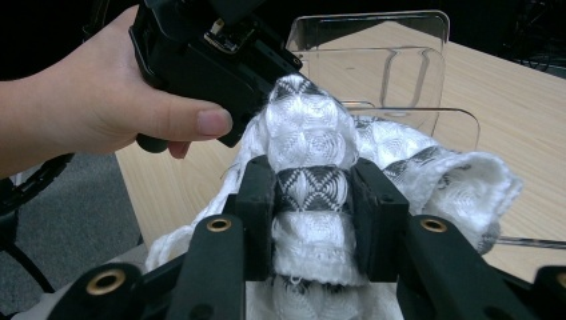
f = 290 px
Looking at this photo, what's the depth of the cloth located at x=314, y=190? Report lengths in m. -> Roughly 0.084 m from the viewpoint.
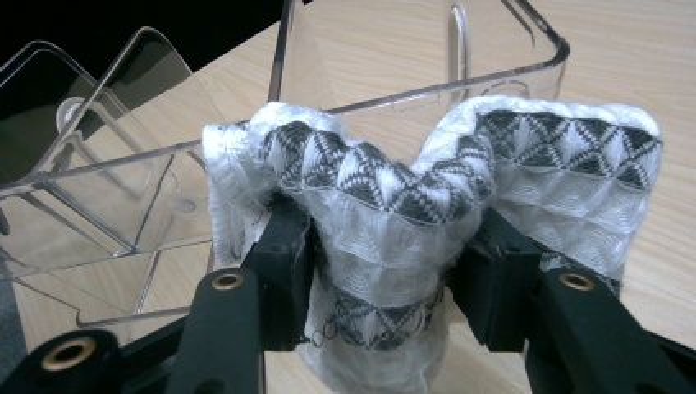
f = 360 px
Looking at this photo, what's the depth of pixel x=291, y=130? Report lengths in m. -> Roughly 0.076 m from the viewpoint.
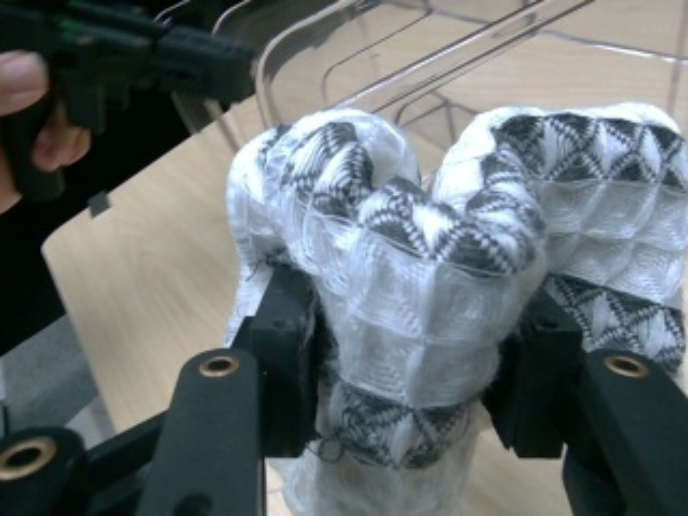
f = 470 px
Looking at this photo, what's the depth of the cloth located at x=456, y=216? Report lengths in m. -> Roughly 0.064 m from the viewpoint.
